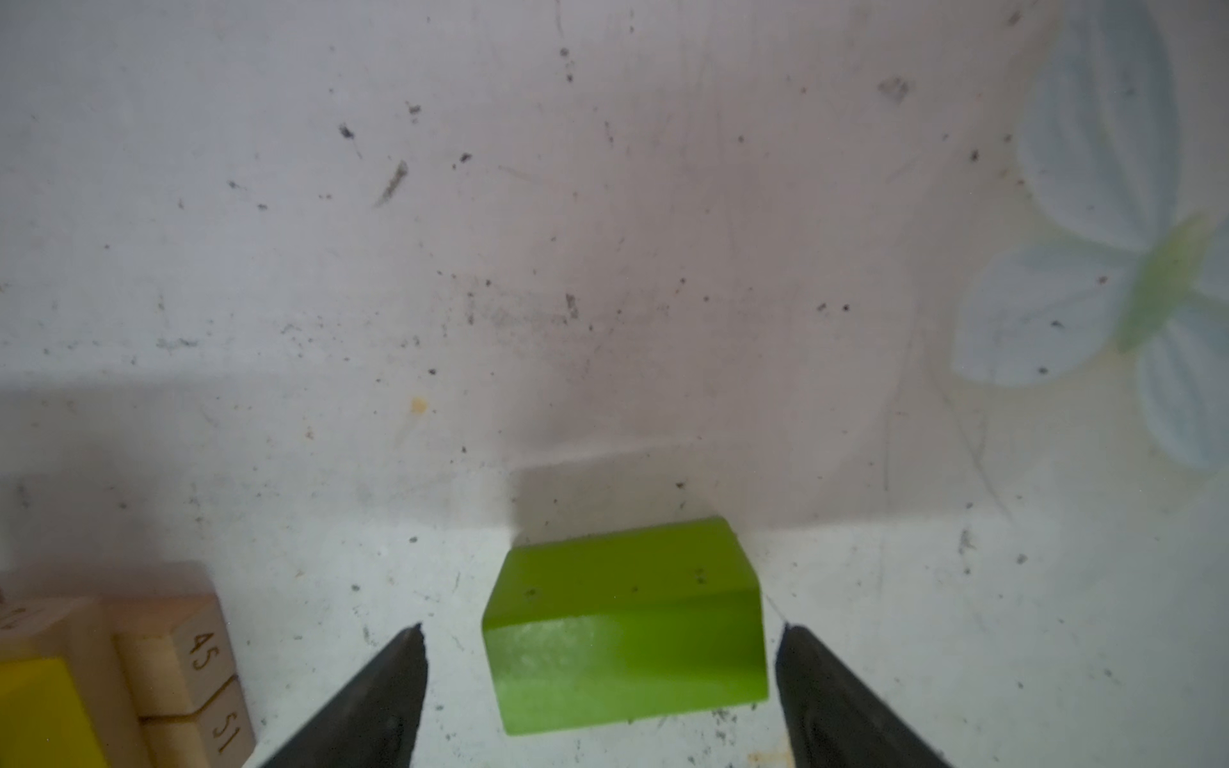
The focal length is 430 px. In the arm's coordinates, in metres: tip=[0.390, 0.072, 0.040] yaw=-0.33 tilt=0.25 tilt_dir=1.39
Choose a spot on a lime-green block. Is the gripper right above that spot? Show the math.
Lime-green block: at (624, 624)
Spot straight below the gripper: (597, 652)
Offset right in the picture ≈ 0.006 m
Offset up in the picture ≈ 0.007 m
Picture right, in the arm's axes = (cos(yaw), sin(yaw)) = (cos(-0.33), sin(-0.33)) = (0.946, -0.324)
Picture up, in the arm's axes = (-sin(yaw), cos(yaw)) = (0.324, 0.946)
Move = offset right × picture right + offset up × picture up = 0.006 × (0.946, -0.324) + 0.007 × (0.324, 0.946) = (0.008, 0.005) m
New position = tip + move = (0.390, 0.072) + (0.008, 0.005) = (0.398, 0.077) m
Length of the move = √(0.008² + 0.005²) = 0.009 m
Lined up (within 0.02 m)? 0.009 < 0.02, so yes
